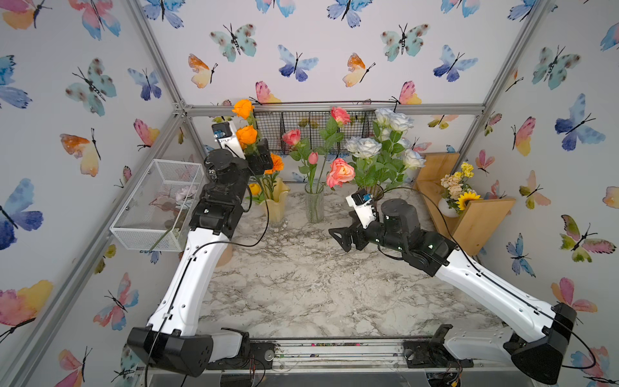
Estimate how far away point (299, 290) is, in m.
0.888
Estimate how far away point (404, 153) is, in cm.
77.9
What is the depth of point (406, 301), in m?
0.865
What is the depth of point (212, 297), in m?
0.871
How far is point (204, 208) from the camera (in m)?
0.484
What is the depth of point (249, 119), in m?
0.846
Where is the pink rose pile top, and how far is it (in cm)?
(340, 172), 66.6 cm
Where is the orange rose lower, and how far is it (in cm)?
(243, 109), 82.8 cm
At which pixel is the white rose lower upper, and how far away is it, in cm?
(352, 143), 81.3 cm
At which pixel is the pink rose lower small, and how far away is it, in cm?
(312, 158), 87.3 cm
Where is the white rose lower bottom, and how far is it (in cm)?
(368, 170), 83.8 cm
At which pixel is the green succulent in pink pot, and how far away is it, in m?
(223, 261), 0.960 m
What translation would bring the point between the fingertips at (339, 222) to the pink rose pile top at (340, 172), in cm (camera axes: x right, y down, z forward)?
0.2, -14.0, -2.8
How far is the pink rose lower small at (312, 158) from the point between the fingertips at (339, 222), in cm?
29.4
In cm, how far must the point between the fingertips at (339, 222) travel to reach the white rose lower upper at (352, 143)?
28.5
